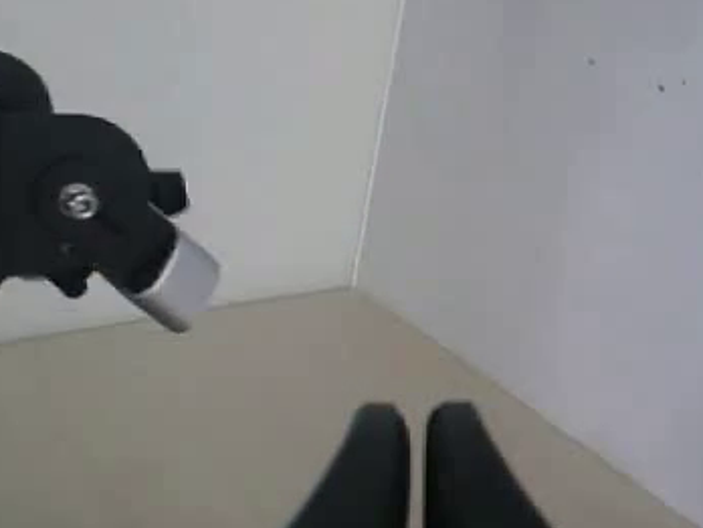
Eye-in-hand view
estimated depth of pixel (613, 199):
1.067 m
pixel (479, 397) z-depth:
1.221 m
camera depth of pixel (77, 21):
1.070 m
distant one of pixel (433, 284), pixel (566, 383):
pixel (433, 284)
pixel (554, 116) depth (from camera):
1.126 m
3D dist pixel (566, 383) to pixel (522, 199):
0.223 m
pixel (522, 199) distance from viewpoint:
1.184 m
pixel (613, 199) → pixel (77, 21) length:
0.602 m
